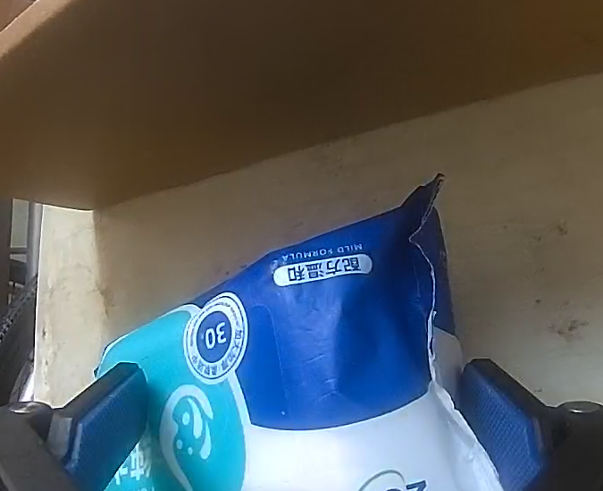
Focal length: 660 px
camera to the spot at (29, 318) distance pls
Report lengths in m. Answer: 0.521 meters.
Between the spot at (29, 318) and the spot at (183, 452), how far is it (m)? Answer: 0.442 meters.
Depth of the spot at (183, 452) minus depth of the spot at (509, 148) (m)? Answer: -0.057 meters.
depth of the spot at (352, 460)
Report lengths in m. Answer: 0.111 meters.
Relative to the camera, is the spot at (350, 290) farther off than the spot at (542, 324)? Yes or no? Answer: No.
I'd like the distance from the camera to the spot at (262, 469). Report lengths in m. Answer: 0.117 meters.
